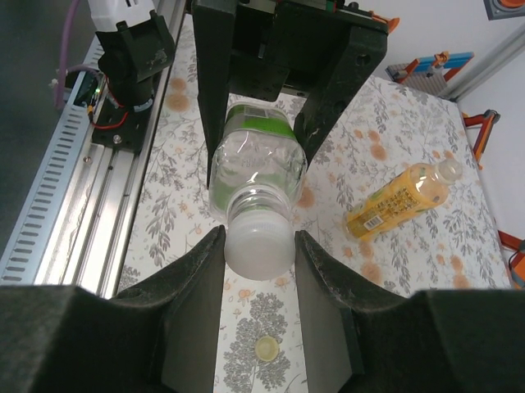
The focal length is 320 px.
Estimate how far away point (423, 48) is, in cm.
78.0
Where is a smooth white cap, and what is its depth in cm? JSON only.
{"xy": [258, 252], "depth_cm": 13.9}
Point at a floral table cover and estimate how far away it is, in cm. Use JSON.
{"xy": [369, 115], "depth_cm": 70.6}
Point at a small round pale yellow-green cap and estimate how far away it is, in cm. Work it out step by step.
Location: (265, 349)
Endpoints: (258, 339), (275, 357)
Span in pixels = √((275 − 258)² + (357 − 339)²) = 25 px
Physical span ≈ 3.2 cm
Distance from the camera = focal length × physical span / span in pixels = 320 × 3.2 / 25 = 41.0 cm
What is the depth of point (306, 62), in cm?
19.8
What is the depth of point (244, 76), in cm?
22.4
